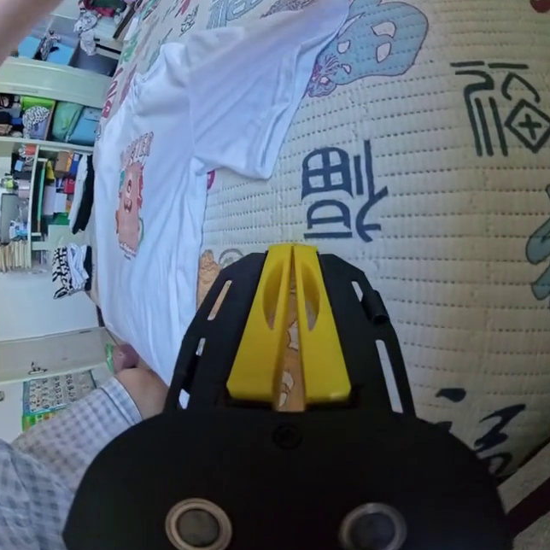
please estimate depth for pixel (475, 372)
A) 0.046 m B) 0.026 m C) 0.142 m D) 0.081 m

C) 0.142 m

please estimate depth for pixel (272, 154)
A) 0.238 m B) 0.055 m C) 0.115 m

A) 0.238 m

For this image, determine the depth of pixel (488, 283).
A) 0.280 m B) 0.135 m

B) 0.135 m

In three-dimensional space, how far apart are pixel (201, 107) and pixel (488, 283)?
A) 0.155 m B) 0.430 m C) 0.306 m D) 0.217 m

B) 0.430 m

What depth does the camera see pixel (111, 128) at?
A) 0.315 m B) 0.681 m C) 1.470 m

B) 0.681 m

